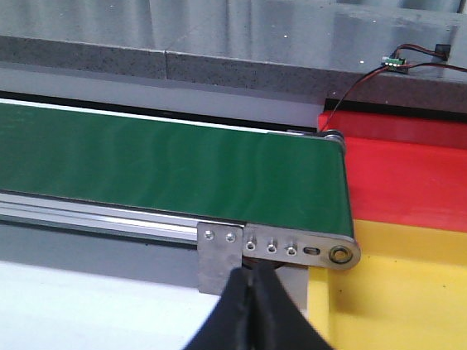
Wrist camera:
Would you say the green conveyor belt is left or right of the gripper? -> right
in gripper-cam coordinates, is the yellow tray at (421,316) an up move or a down move? -> down
Quick check: fingertips to the green conveyor belt, along the approach axis, how far? -> 22 cm
Does the yellow tray lie on the left-hand or right-hand side of the gripper? -> right
